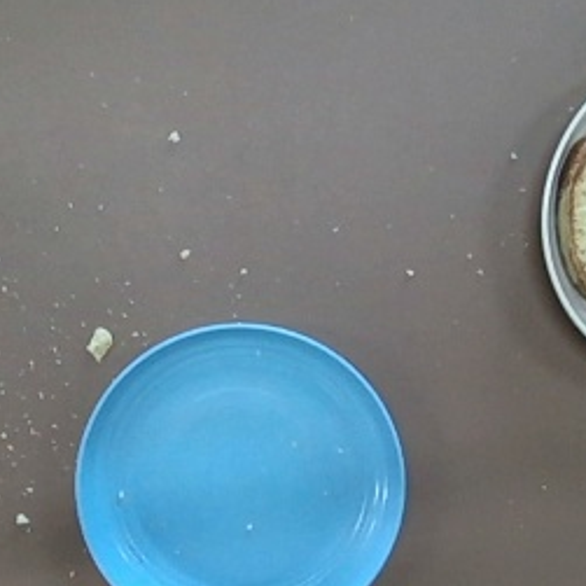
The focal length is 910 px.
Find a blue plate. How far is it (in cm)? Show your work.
Position in the image: (241, 465)
Endpoints: (78, 485), (405, 485)
Size in pixels = 405 − 78 = 327 px
Physical size ≈ 19.7 cm
Distance = focal length × physical size ÷ size in pixels = 910 × 19.7 ÷ 327 = 54.8 cm
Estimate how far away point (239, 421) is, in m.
0.555
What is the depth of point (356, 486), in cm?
55.5
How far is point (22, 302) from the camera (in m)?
0.553
